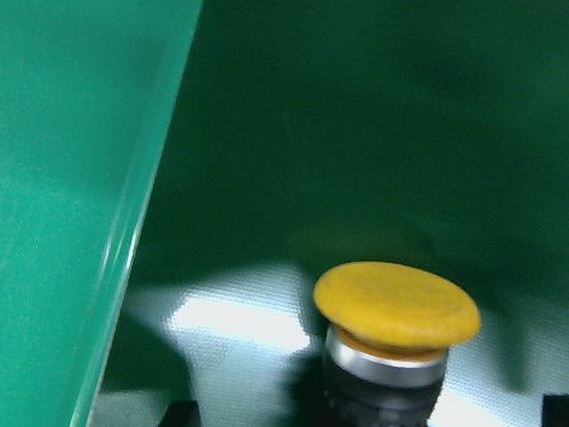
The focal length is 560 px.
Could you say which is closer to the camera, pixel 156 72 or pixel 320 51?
pixel 320 51

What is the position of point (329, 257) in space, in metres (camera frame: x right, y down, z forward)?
(0.014, 0.014, 0.173)

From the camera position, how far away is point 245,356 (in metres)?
0.18

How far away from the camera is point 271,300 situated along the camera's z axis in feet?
0.57

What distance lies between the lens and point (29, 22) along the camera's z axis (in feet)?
0.63

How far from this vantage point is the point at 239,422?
18.0 centimetres

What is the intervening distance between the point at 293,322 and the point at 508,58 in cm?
10.3

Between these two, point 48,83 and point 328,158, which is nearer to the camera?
point 328,158

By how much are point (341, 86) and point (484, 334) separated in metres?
0.09

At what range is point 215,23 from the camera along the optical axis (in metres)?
0.17

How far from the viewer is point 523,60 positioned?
162 millimetres

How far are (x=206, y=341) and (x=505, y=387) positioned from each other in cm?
9.6

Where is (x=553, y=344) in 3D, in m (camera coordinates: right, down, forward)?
(0.086, 0.042, 0.173)

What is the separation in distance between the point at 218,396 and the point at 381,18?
12.6 centimetres

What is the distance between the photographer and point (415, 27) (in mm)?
163

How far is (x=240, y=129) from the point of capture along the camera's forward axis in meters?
0.17

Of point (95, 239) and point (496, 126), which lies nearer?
point (496, 126)

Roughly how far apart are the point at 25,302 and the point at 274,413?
0.10 m

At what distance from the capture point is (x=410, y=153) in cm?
16.8

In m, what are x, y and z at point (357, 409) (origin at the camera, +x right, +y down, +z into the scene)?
(0.020, 0.054, 0.153)

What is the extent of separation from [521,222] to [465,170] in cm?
2.4
